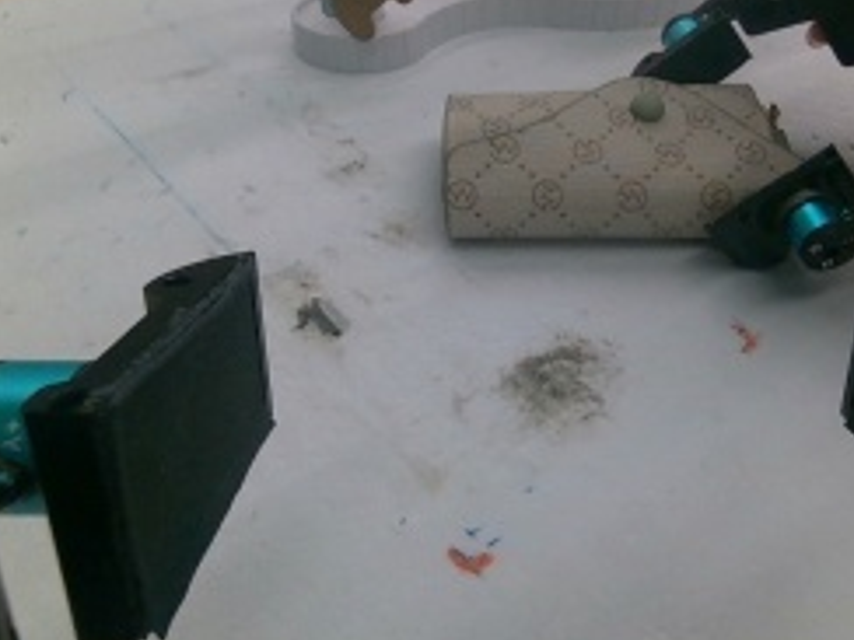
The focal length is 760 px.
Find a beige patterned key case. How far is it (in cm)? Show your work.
Position in the image: (628, 159)
Opposite edges: (446, 157), (792, 157)
Apparent span = 792 - 446 = 346 px
True span ~ 10.1 cm
Depth = focal length * true span / apparent span = 760 * 10.1 / 346 = 22.2 cm
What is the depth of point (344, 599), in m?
0.14
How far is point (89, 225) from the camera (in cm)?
22.7
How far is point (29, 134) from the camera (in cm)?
26.6
